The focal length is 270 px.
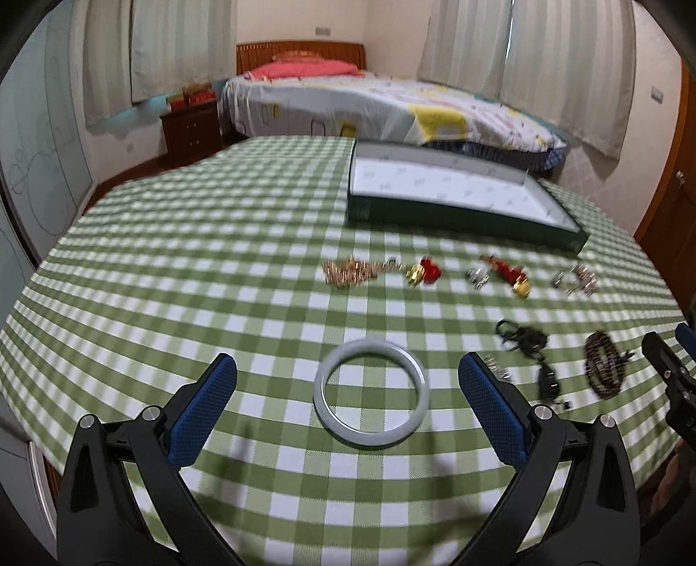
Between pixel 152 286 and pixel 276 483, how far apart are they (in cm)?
19.9

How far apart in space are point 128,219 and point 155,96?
209.0cm

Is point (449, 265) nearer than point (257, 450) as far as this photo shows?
No

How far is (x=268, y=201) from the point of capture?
12.01 inches

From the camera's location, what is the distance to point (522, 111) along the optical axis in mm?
1235

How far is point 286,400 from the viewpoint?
14.6 centimetres

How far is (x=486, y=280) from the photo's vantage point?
22.4 cm

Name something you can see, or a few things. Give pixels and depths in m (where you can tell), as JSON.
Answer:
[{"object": "green-walled white-lined tray", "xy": [452, 215], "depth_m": 0.260}, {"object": "pale grey-white bangle", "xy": [371, 392]}]

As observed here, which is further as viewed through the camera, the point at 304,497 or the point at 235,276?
the point at 235,276

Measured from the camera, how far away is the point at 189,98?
1429mm

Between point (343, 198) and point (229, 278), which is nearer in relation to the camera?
point (229, 278)

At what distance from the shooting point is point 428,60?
1.58m

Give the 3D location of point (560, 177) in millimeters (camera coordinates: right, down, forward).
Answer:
(1414, -692, 1270)

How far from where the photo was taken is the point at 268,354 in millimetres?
168

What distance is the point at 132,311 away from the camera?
18.0cm

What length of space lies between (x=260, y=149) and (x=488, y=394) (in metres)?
0.58

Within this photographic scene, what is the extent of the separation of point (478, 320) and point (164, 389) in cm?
23.8

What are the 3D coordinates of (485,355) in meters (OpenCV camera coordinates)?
(0.100, 0.054, 0.172)
